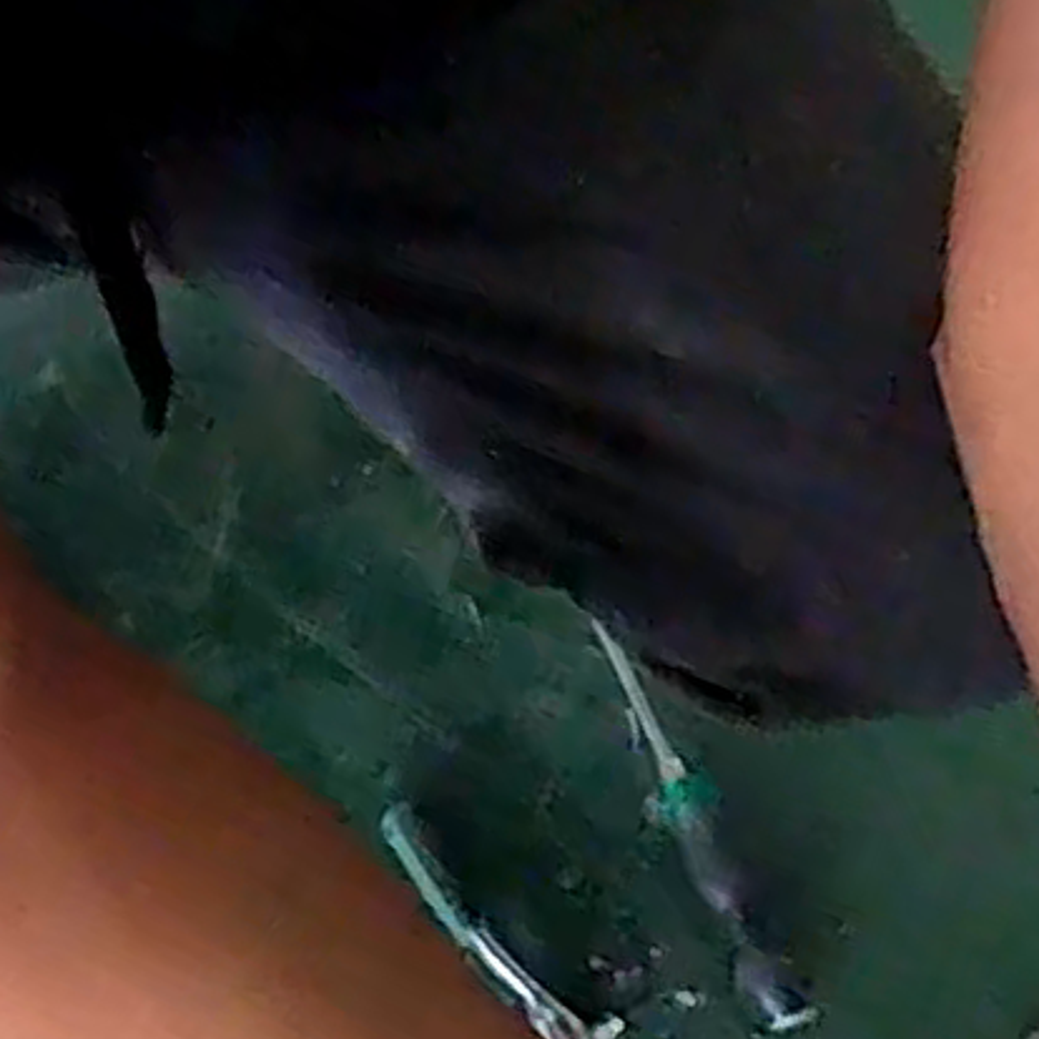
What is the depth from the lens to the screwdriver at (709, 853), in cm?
65.9
